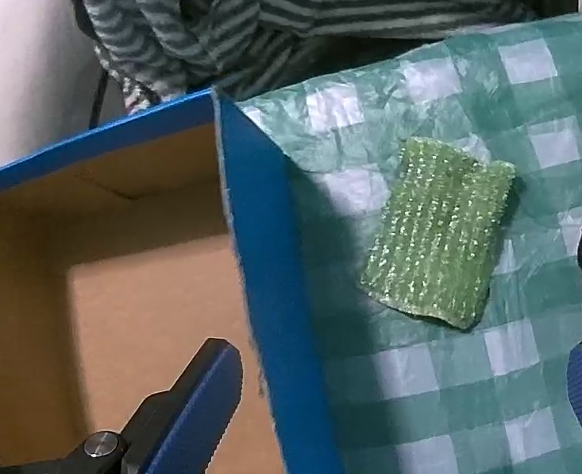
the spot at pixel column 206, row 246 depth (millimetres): 334
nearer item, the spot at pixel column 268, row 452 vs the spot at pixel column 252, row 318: spot at pixel column 252, row 318
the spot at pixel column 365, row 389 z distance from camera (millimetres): 292
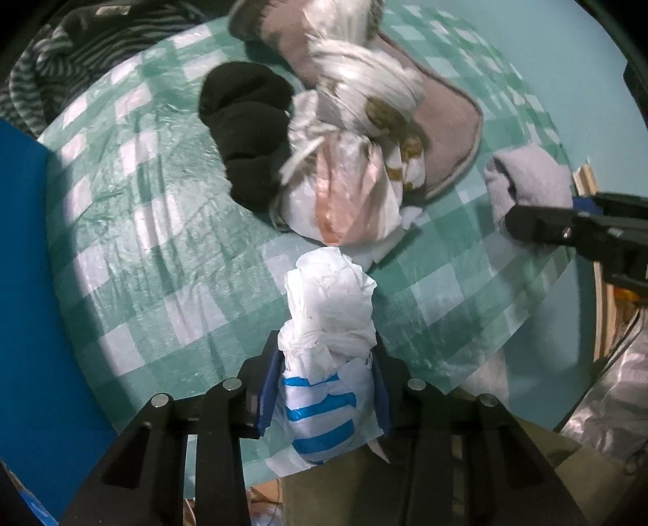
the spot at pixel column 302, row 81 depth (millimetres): 124
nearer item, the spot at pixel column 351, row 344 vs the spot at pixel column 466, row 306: spot at pixel column 351, row 344
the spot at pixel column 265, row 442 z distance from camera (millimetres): 129
